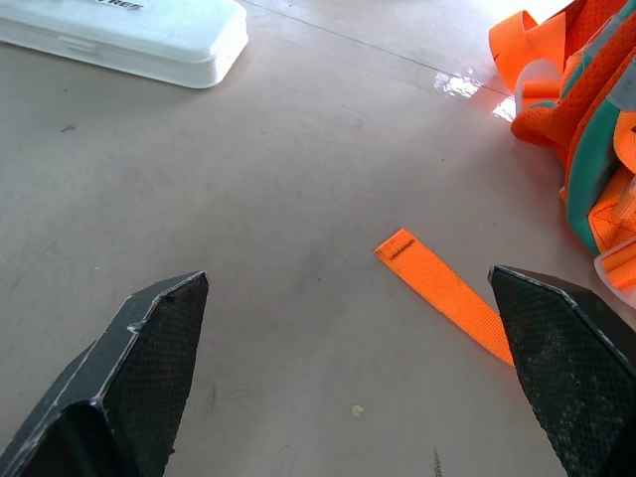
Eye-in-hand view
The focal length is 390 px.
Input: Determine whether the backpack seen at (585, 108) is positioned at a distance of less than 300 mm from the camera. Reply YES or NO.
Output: YES
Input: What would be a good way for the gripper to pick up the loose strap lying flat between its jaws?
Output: Pinch it across its narrow width.
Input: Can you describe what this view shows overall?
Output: Two dark gripper jaws reach in from the bottom corners over a shiny grey surface. A pale plastic case sits at the upper left, and an orange and green item with straps is at the right. An orange strap lies flat on the surface near the right jaw.
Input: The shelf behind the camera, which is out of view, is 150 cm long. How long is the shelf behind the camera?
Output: The shelf behind the camera is 150 cm long.
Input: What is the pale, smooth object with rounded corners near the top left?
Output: A plastic case.
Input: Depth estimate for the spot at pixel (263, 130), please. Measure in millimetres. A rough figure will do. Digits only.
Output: 247
